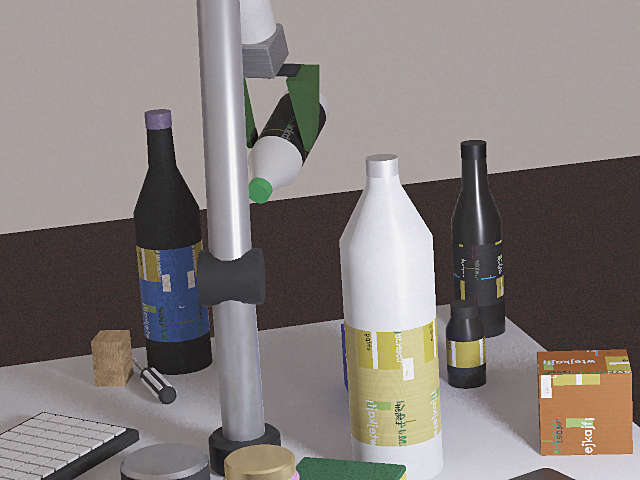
From the lens, the block near (112, 358) is about one hundred ninety-one centimetres away.
The camera is separated from the spot at (416, 231) by one hundred fifty-six centimetres.
In the real scene, the box near (585, 402) and the block near (112, 358) are separated by fifty-six centimetres, point to point.
Comparing the bottle near (478, 241) with the box near (585, 402), the object at greater depth is the bottle.
The estimated distance from the spot at (364, 407) to the screwdriver near (156, 383) is thirty-four centimetres.
The screwdriver near (156, 383) lies at roughly one hundred eighty-six centimetres from the camera.
The depth of the spot at (107, 366) is one hundred ninety-one centimetres.
